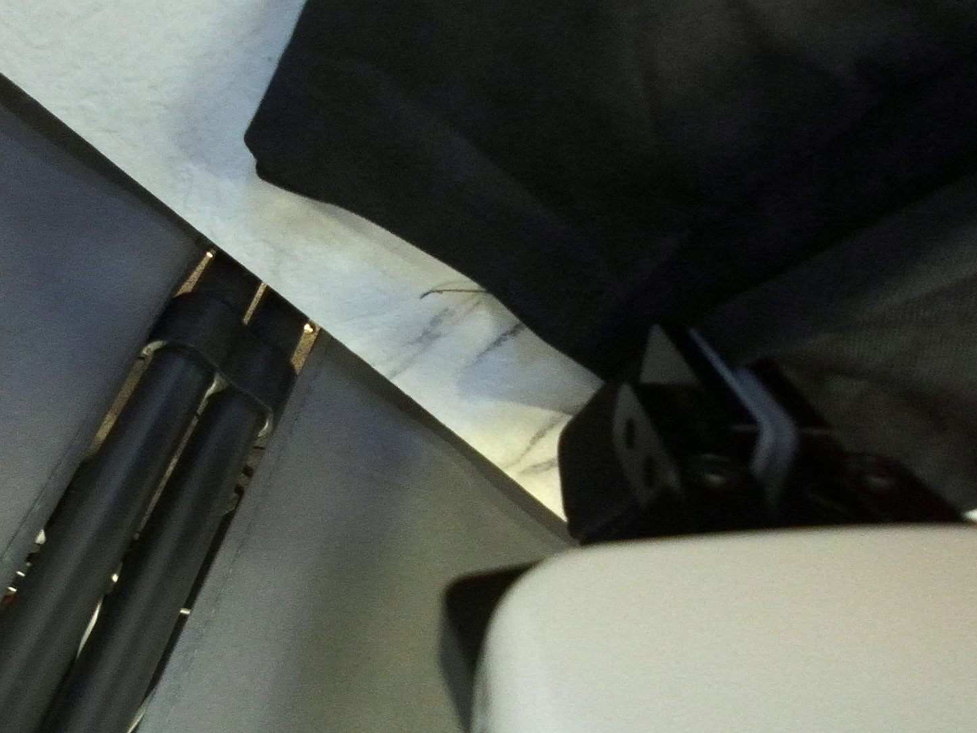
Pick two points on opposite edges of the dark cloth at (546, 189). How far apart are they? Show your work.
True span ≈ 13.2 cm
Opposite edges: (290, 189), (940, 189)
Span in the image = 940 - 290 = 650 px
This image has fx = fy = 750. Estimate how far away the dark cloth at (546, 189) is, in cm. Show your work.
Distance = focal length · true span / span in the image = 750 · 13.2 / 650 = 15.2 cm
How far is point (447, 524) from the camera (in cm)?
28.0
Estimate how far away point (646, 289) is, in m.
0.177
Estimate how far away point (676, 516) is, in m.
0.109
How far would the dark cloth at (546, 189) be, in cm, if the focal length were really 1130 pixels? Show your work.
Distance = focal length · true span / span in the image = 1130 · 13.2 / 650 = 22.9 cm
